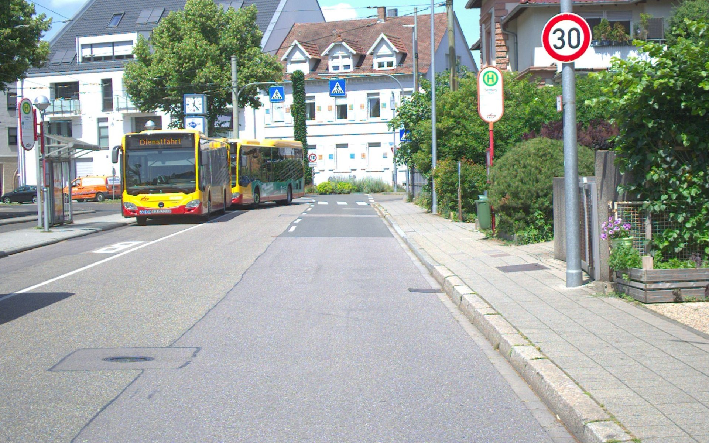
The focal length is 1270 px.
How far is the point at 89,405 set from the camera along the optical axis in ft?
28.8

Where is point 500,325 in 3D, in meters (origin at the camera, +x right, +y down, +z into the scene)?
(1.48, 1.06, 12.55)

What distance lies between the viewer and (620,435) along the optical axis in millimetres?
7318

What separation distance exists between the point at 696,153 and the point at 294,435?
823 centimetres

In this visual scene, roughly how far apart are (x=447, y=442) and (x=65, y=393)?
327 cm

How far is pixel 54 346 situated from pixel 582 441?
19.4 ft

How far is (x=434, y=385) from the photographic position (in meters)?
9.84

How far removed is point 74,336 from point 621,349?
5570mm

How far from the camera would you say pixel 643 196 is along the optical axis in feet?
47.5

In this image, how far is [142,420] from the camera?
8339 mm

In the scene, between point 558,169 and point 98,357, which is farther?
point 558,169

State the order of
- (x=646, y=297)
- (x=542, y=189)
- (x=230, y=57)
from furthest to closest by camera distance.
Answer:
(x=230, y=57), (x=542, y=189), (x=646, y=297)

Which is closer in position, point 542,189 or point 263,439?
point 263,439

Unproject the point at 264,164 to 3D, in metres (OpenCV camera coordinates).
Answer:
(-4.06, -2.45, 58.72)

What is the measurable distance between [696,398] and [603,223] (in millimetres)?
7416

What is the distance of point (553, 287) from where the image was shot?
1586cm

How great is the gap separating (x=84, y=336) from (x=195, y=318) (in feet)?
5.37

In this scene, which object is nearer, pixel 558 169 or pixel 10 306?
pixel 10 306

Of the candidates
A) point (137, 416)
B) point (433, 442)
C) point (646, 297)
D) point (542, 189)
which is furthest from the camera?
point (542, 189)

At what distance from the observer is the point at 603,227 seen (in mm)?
15673

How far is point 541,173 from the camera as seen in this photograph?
2441 cm

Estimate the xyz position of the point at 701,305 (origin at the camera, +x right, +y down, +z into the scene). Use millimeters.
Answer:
(3676, 925, 13311)

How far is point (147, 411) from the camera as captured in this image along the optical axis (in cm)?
866
